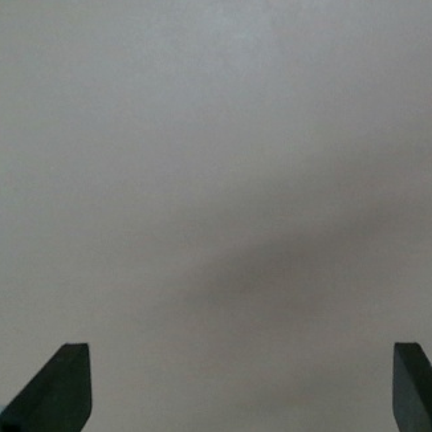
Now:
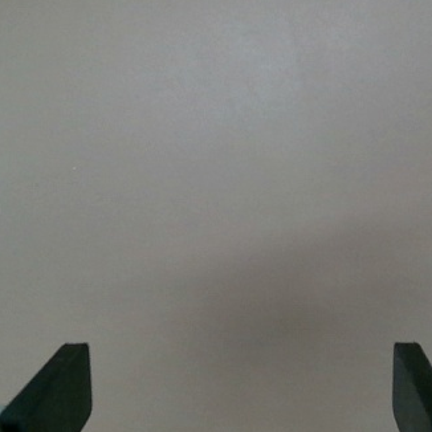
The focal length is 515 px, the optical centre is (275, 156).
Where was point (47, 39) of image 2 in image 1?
[0, 32]
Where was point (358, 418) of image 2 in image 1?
[374, 380]
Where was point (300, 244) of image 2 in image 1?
[296, 217]
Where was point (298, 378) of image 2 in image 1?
[310, 349]
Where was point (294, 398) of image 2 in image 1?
[308, 368]
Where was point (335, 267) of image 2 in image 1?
[335, 235]
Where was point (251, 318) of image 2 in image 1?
[255, 297]
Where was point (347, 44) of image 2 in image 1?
[323, 1]
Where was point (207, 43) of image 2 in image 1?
[173, 17]
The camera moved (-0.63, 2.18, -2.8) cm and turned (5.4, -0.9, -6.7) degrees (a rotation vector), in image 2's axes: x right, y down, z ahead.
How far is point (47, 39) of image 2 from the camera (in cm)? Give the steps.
Same point in image 1: (0, 32)
Lens distortion: small
Without the rotation = (0, 32) rotated by (-5.4, 0.9, 6.7) degrees = (29, 53)
Shift in x = 29 − 47 = -18 px
Pixels from centre = 29 − 275 = -246 px
Depth = (focal length × move right − pixels from centre × move ahead) / shift = (515 × (-0.63) − (-246) × (-2.8)) / (-18) = (-324.45 − 688.8) / (-18) = -1013.25 / (-18) = 56.3 cm
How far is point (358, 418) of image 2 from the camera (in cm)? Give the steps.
Same point in image 1: (374, 380)
Lens distortion: small
Without the rotation = (374, 380) rotated by (-5.4, 0.9, 6.7) degrees = (356, 452)
Shift in y = 452 − 418 = 34 px
Pixels from centre = 452 − 156 = 296 px
Depth = (focal length × move down − pixels from centre × move ahead) / shift = (515 × 2.18 − 296 × (-2.8)) / 34 = (1122.7 − (-828.8)) / 34 = 1951.5 / 34 = 57.4 cm
